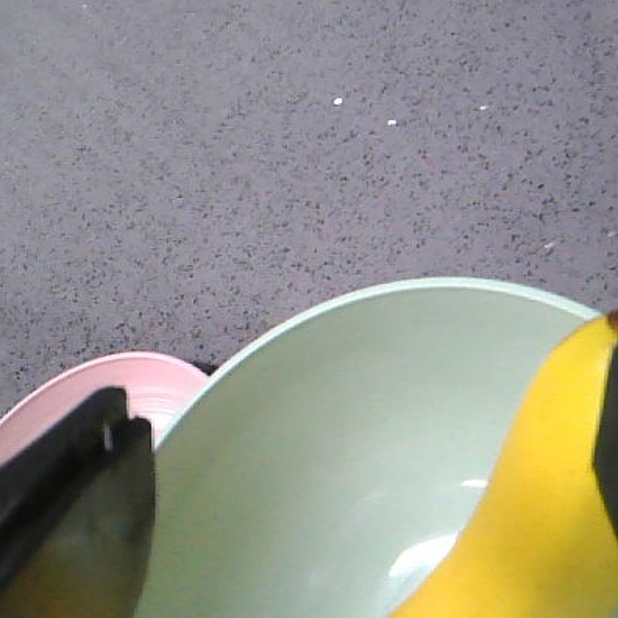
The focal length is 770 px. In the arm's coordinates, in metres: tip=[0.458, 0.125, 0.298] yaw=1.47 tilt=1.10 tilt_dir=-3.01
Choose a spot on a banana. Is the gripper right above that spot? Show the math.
Banana: pixel (537, 554)
Going straight down, the gripper lands at: (538, 584)
Offset right in the image ≈ 0.001 m
Offset up in the image ≈ 0.005 m
Image right, in the arm's axes = (cos(yaw), sin(yaw)) = (cos(1.47), sin(1.47)) = (0.101, 0.995)
Image up, in the arm's axes = (-sin(yaw), cos(yaw)) = (-0.995, 0.101)
Move = offset right × image right + offset up × image up = 0.001 × (0.101, 0.995) + 0.005 × (-0.995, 0.101) = (-0.005, 0.002) m
Target = tip + move = (0.458, 0.125) + (-0.005, 0.002) = (0.453, 0.127) m
Length of the move = √((-0.005)² + 0.002²) = 0.005 m
Lined up (within 0.02 m)? 0.005 < 0.02, so yes
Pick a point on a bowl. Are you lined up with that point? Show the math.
Bowl: pixel (322, 473)
Going straight down, the gripper lands at: (538, 584)
Offset right in the image ≈ -0.084 m
Offset up in the image ≈ 0.060 m
Image right, in the arm's axes = (cos(yaw), sin(yaw)) = (cos(1.47), sin(1.47)) = (0.101, 0.995)
Image up, in the arm's axes = (-sin(yaw), cos(yaw)) = (-0.995, 0.101)
Move = offset right × image right + offset up × image up = -0.084 × (0.101, 0.995) + 0.060 × (-0.995, 0.101) = (-0.068, -0.078) m
Target = tip + move = (0.458, 0.125) + (-0.068, -0.078) = (0.390, 0.047) m
Length of the move = √((-0.068)² + (-0.078)²) = 0.103 m
Lined up (within 0.02 m)? 0.103 ≥ 0.02, so no
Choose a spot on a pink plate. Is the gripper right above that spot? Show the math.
Pink plate: pixel (159, 383)
Going straight down, the gripper lands at: (538, 584)
Offset right in the image ≈ -0.179 m
Offset up in the image ≈ 0.126 m
Image right, in the arm's axes = (cos(yaw), sin(yaw)) = (cos(1.47), sin(1.47)) = (0.101, 0.995)
Image up, in the arm's axes = (-sin(yaw), cos(yaw)) = (-0.995, 0.101)
Move = offset right × image right + offset up × image up = -0.179 × (0.101, 0.995) + 0.126 × (-0.995, 0.101) = (-0.143, -0.165) m
Target = tip + move = (0.458, 0.125) + (-0.143, -0.165) = (0.315, -0.040) m
Length of the move = √((-0.143)² + (-0.165)²) = 0.218 m
Lined up (within 0.02 m)? 0.218 ≥ 0.02, so no
